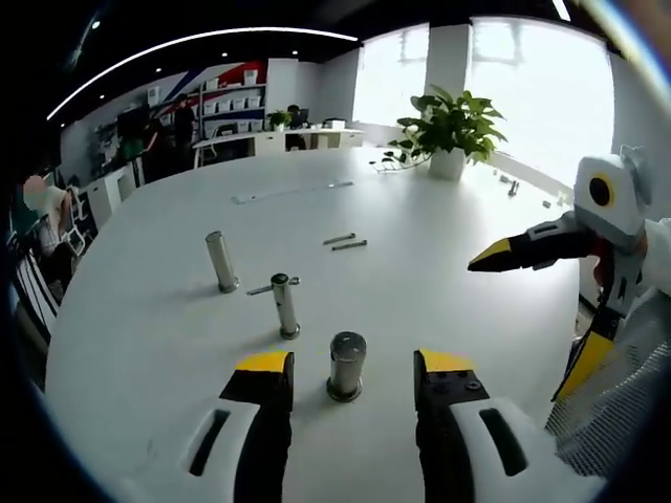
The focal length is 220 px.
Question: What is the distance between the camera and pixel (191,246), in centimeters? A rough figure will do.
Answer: 28 centimeters

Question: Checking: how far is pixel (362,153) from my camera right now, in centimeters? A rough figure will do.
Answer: 99 centimeters

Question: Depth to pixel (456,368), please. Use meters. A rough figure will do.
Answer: 0.08 meters

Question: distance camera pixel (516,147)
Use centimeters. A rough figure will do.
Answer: 160 centimeters

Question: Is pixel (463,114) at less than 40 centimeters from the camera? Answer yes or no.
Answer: no

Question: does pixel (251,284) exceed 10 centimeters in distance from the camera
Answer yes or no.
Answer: yes

